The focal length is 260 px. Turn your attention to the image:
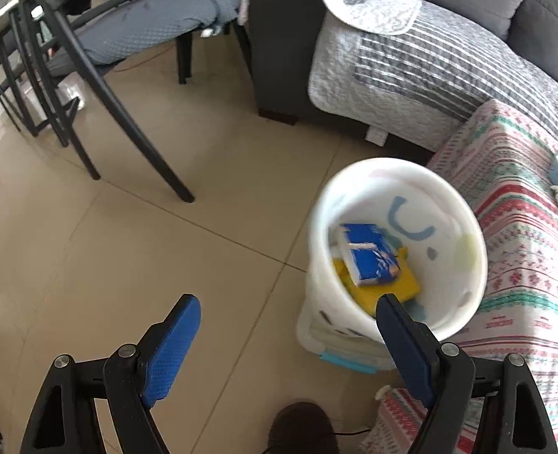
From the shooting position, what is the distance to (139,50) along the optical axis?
0.312 metres

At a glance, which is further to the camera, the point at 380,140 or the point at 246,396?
the point at 380,140

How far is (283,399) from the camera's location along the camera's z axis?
1.407ft

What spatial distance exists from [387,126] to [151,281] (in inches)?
26.84

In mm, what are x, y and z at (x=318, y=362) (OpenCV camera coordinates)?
(78, 273, 464)

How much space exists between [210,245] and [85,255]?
384 millimetres

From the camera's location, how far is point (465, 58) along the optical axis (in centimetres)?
33.5

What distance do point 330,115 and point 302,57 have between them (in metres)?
0.181

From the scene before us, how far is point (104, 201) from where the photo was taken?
2.129ft

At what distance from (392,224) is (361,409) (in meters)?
0.381

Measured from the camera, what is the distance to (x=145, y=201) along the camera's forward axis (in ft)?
2.114

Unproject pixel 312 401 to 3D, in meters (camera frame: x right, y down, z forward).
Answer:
(0.063, 0.349, 0.425)

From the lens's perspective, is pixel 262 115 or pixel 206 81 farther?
pixel 206 81

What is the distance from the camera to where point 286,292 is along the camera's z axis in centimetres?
53.2

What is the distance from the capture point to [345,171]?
0.826 feet

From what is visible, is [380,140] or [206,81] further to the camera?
[206,81]

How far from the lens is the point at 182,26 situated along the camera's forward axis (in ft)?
1.065
